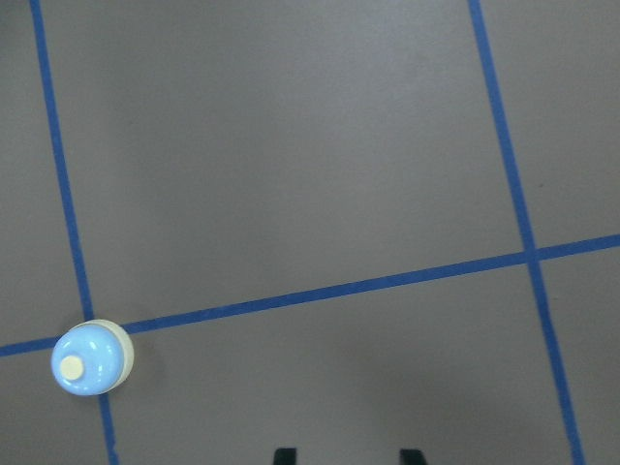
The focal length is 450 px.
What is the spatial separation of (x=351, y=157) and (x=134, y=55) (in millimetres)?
224

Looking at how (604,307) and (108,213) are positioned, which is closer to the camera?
(604,307)

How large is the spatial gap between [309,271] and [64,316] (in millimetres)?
233

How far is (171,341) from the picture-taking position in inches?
15.91

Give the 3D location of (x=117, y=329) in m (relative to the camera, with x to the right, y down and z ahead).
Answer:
(-0.173, 0.089, 0.400)

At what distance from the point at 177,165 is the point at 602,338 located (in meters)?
0.40

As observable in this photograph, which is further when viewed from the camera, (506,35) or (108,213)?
(108,213)

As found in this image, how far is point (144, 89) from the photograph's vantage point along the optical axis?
0.41m

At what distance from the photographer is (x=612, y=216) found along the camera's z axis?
0.37 metres

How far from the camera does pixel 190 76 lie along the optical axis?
0.41 m

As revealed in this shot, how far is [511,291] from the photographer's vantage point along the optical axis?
37.7cm

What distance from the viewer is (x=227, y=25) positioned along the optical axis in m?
0.41

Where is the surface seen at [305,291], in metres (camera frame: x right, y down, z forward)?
(-0.004, 0.053, 0.394)

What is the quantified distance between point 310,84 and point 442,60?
0.12 meters

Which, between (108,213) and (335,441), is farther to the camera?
(108,213)

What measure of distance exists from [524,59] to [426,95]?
87 mm

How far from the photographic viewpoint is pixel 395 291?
0.39m

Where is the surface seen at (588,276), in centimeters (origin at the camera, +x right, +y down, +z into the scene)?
(23.2, 3.8, 37.2)

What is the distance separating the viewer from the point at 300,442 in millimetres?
391

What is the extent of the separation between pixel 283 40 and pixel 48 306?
0.33 meters

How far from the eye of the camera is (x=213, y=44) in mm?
409
